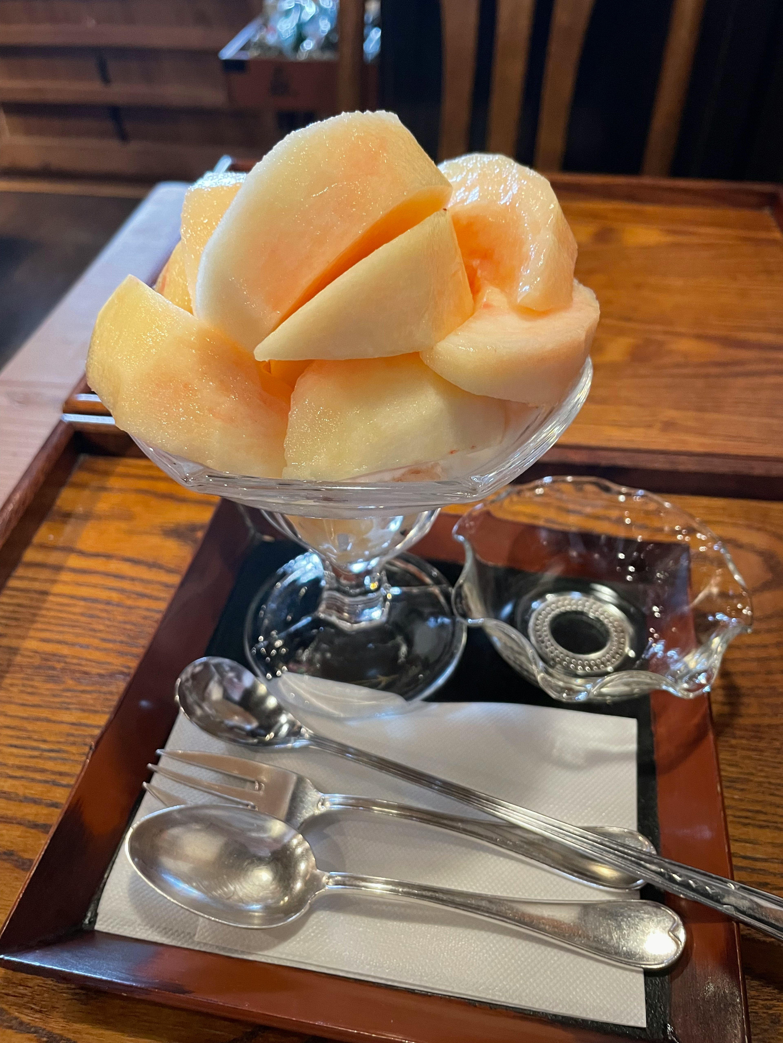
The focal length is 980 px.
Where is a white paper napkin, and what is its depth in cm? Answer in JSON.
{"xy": [418, 853], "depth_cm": 26.6}
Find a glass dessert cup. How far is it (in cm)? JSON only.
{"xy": [368, 560], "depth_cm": 32.7}
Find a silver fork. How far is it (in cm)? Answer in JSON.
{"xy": [314, 804], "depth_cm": 27.1}
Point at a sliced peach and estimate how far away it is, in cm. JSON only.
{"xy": [313, 218], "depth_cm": 22.7}
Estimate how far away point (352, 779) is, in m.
0.282
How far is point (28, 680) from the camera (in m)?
0.312
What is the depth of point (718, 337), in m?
0.444
